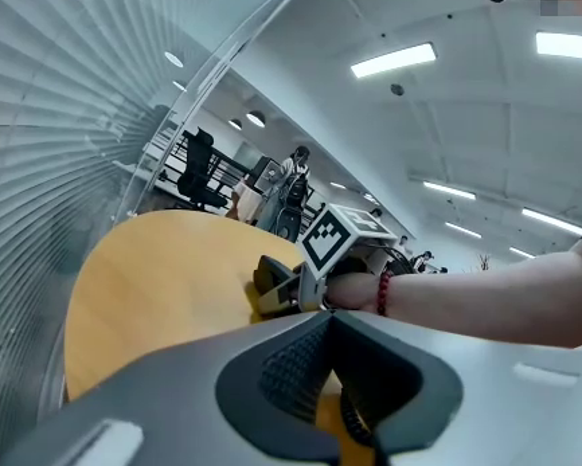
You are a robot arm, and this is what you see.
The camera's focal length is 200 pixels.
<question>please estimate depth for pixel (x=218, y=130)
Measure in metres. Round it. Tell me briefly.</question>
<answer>Somewhere near 6.8 meters.</answer>
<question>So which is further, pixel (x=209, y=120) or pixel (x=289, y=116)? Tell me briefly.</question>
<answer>Pixel (x=209, y=120), by depth.</answer>
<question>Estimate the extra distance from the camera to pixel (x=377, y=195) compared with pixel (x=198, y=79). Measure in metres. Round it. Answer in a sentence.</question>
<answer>I'd say 4.2 meters.</answer>
